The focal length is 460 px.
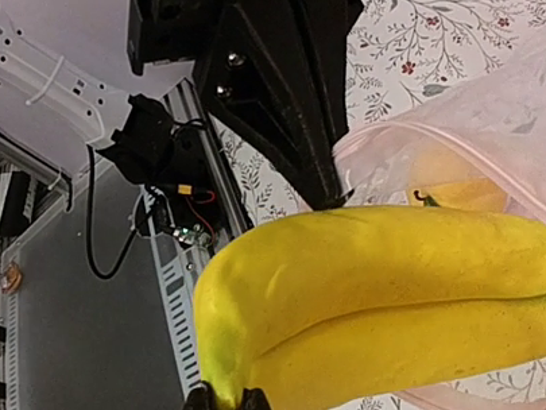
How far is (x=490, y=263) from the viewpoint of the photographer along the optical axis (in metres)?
0.150

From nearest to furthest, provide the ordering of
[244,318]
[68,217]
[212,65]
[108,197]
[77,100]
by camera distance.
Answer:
[244,318], [212,65], [77,100], [108,197], [68,217]

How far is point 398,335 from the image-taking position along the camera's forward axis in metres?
0.148

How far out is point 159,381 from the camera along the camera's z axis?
0.488 metres

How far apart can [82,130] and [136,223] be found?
19.6 centimetres

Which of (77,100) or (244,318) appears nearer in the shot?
(244,318)

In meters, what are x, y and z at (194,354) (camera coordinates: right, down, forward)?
(-0.082, 0.163, 0.480)

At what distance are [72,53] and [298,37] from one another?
604 mm

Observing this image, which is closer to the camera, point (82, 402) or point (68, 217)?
point (82, 402)

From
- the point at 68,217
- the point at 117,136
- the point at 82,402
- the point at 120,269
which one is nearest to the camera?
the point at 117,136

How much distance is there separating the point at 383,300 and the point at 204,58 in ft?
0.381

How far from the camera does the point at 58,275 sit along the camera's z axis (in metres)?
0.688

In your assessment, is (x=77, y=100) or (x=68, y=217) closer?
(x=77, y=100)

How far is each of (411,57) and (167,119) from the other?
295mm

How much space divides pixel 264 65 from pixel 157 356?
0.438 meters

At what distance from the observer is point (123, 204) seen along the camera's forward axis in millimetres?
672

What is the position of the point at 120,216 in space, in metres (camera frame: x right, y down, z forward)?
(-0.226, 0.019, 0.660)

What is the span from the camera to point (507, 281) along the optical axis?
0.504ft

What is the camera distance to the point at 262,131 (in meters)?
0.179

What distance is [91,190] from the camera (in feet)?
2.207

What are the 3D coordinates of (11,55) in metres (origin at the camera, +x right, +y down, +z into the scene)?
(-0.254, -0.144, 0.380)

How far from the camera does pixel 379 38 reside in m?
0.541

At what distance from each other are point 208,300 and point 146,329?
0.462m
